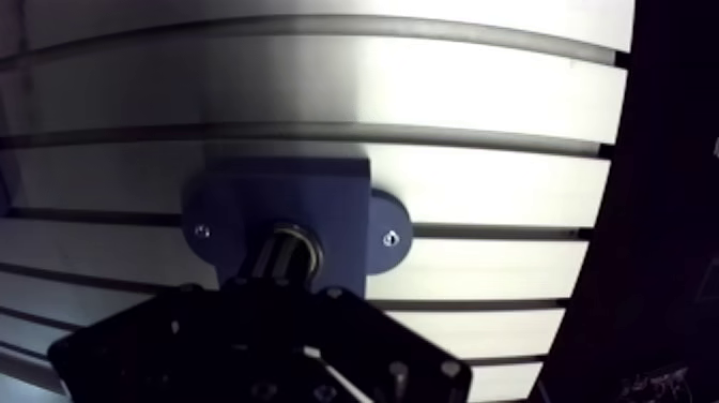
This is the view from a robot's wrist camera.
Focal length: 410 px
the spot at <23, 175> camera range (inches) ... 7.8
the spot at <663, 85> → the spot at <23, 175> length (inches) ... 62.3
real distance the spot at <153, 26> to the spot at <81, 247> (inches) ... 5.8
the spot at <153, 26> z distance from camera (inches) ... 6.4
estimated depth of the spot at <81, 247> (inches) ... 8.7
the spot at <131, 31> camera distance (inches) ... 6.7
